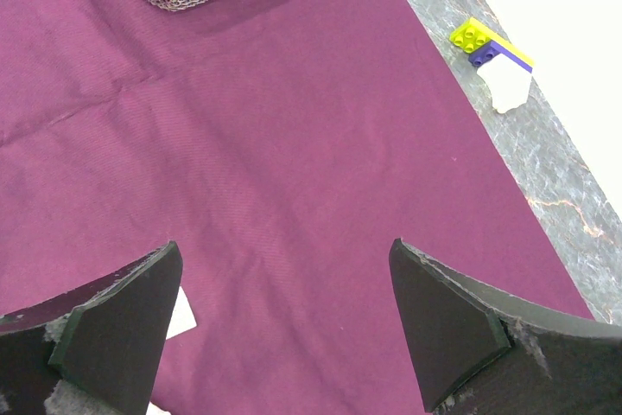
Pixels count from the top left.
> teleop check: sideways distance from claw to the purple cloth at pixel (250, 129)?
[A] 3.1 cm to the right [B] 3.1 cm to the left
[B]
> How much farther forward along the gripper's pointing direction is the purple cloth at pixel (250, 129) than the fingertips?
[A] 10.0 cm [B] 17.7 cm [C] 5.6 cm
[B]
